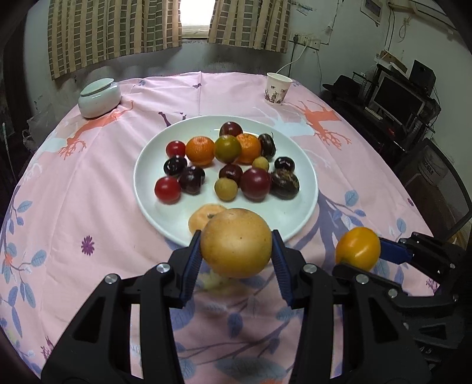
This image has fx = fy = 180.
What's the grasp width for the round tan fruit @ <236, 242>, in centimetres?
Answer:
approximately 4.3 centimetres
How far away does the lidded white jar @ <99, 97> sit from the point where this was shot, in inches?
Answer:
approximately 13.1 inches
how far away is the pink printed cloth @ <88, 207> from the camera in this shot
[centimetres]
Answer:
approximately 20.0 centimetres
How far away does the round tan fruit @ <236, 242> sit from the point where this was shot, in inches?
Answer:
approximately 3.8 inches
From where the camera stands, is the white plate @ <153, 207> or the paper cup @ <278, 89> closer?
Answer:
the white plate
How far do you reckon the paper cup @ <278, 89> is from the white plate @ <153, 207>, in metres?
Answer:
approximately 0.415 metres
